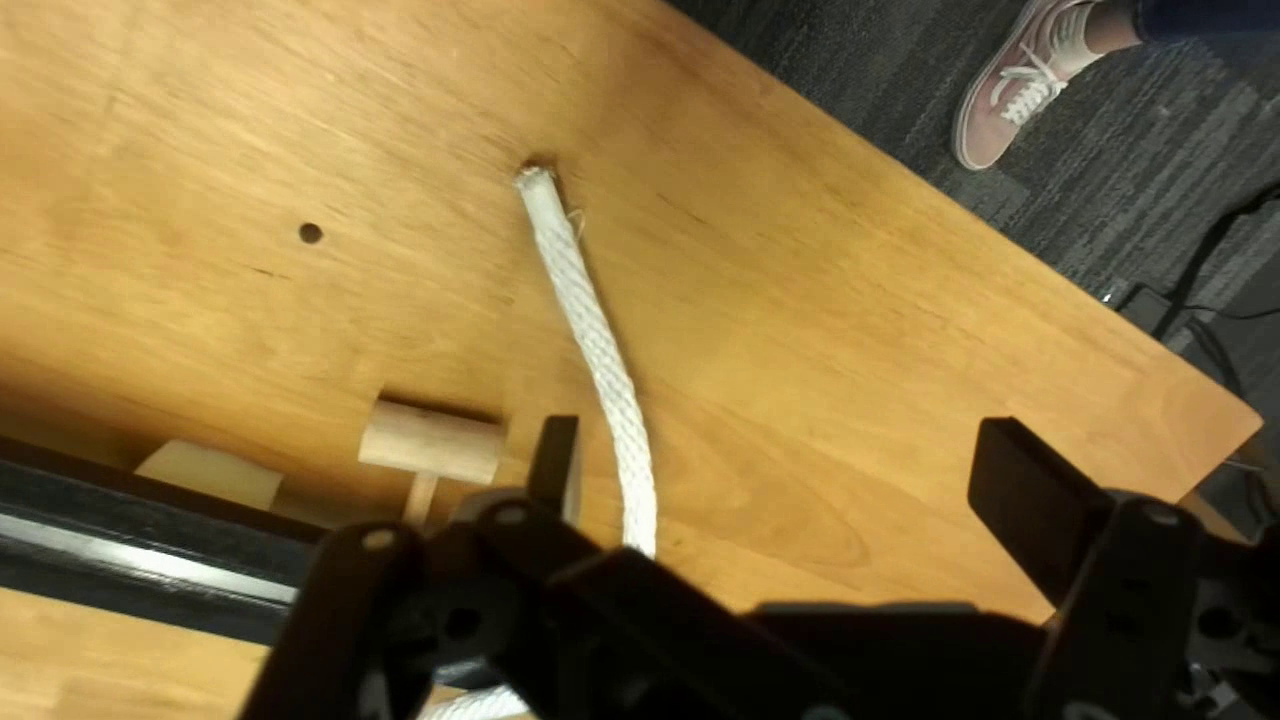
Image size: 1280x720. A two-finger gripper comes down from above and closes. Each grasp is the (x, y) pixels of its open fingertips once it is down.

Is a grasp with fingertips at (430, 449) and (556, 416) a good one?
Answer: No

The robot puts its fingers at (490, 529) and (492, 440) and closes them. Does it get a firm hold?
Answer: No

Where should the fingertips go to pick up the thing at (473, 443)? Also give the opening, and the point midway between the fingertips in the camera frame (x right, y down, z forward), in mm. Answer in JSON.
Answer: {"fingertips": [[347, 419], [521, 434]], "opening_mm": 82, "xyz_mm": [-100, 31, 356]}

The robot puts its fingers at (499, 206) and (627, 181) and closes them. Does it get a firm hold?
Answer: No

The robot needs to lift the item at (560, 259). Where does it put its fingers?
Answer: [[572, 383], [645, 362]]

